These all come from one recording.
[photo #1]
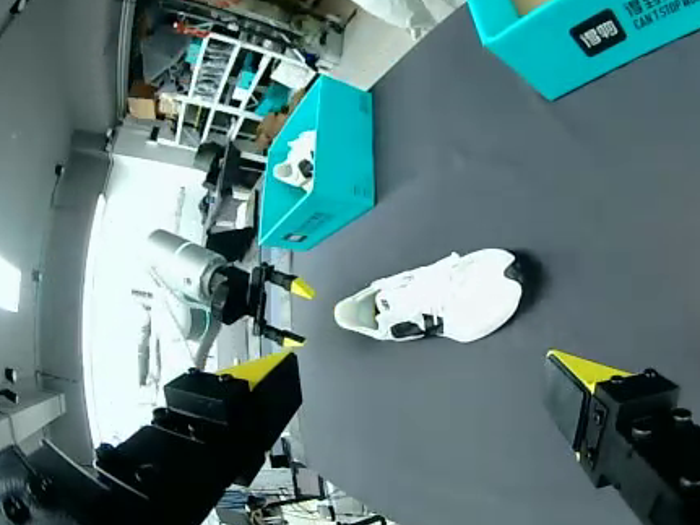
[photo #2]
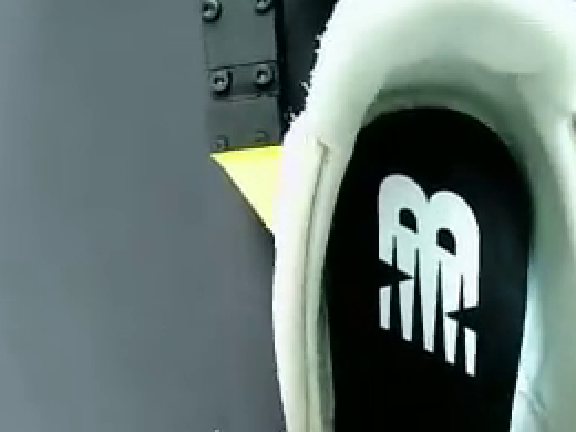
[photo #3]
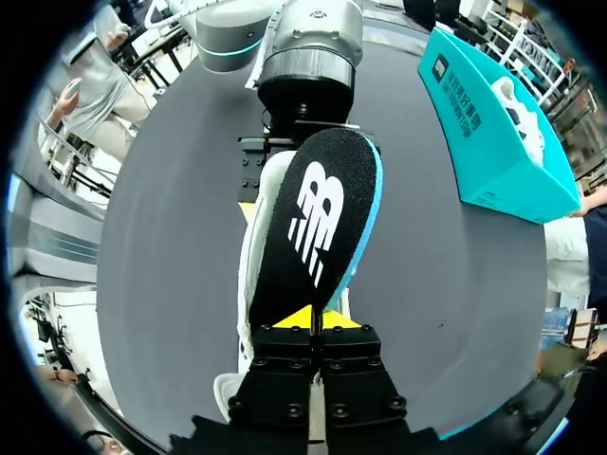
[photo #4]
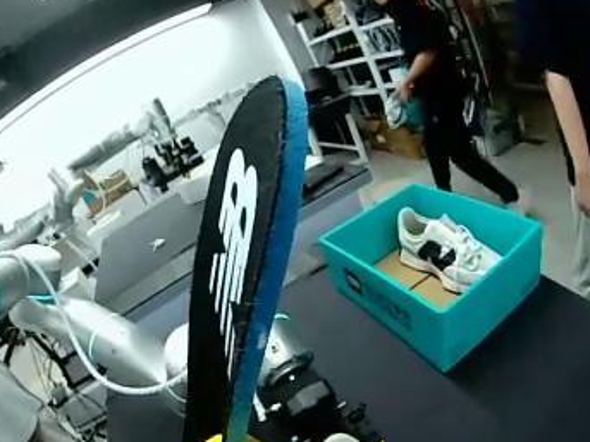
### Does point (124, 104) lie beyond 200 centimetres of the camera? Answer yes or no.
yes

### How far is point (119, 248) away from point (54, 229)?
50.7 centimetres

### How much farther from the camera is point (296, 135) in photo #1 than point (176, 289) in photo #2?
72.0 centimetres

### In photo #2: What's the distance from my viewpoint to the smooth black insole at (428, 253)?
12.6 centimetres

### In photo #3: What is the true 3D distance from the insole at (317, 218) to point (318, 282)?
3.1 centimetres

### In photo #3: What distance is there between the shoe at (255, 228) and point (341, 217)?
8.3 centimetres

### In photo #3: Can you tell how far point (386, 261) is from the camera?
21.9 centimetres

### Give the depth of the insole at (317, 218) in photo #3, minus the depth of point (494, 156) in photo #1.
-33.2 centimetres

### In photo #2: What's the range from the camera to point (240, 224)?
18.0 centimetres

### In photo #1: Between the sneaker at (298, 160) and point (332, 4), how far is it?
404.6 centimetres

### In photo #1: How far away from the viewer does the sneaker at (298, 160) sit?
84.8 centimetres

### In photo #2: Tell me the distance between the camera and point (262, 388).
17.6 centimetres

